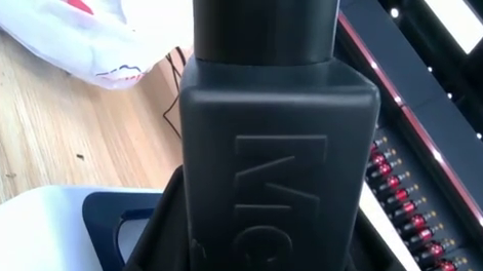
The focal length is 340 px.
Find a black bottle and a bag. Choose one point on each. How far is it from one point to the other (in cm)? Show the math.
Black bottle: at (280, 106), depth ~ 5.3 cm
Bag: at (104, 39), depth ~ 23.2 cm
Difference across the image ~ 12.8 cm
Depth difference = 23.2 - 5.3 = 17.9 cm
Total distance = sqrt(difference across the image**2 + depth difference**2) = sqrt(12.8**2 + 17.9**2) = 22.0 cm
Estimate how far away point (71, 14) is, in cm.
20.9
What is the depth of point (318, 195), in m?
0.061
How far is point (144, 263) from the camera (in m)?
0.081
